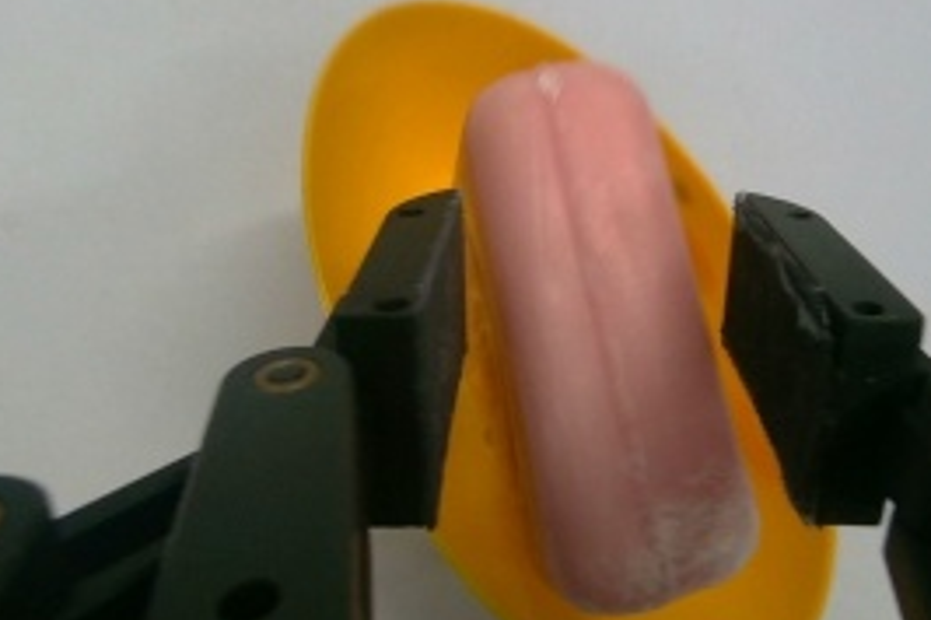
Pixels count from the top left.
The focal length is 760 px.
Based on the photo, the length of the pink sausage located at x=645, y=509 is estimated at 7.6 cm.
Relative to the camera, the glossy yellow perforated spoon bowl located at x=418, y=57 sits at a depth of 14.2 cm.
